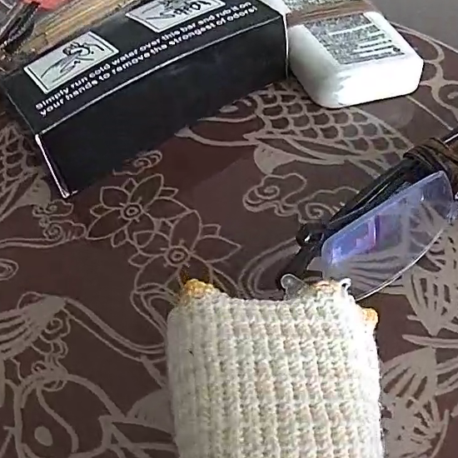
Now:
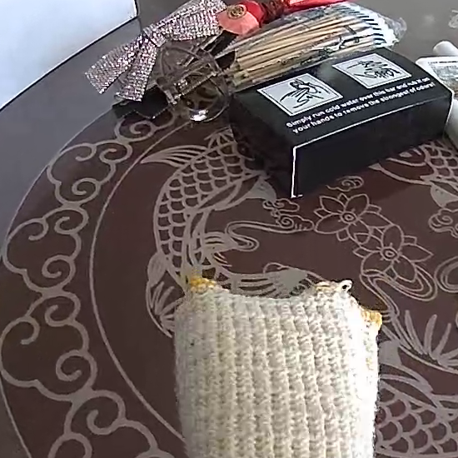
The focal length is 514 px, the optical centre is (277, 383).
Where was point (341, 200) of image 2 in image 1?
[127, 188]
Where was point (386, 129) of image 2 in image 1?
[188, 81]
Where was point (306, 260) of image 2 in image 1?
[68, 282]
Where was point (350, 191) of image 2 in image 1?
[141, 174]
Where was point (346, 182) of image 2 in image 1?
[139, 162]
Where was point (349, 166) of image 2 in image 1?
[144, 140]
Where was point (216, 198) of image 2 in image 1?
out of view
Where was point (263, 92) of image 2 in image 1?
[28, 68]
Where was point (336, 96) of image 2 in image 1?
[111, 52]
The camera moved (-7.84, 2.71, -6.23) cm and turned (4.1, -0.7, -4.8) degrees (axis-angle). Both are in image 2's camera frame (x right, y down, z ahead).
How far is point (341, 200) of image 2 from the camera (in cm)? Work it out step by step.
Same point in image 1: (127, 188)
Lens distortion: too large to triangulate
Estimated depth ≈ 24.1 cm
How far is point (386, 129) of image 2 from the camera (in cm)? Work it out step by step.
Same point in image 1: (188, 81)
Lens distortion: too large to triangulate
Estimated depth ≈ 23.1 cm
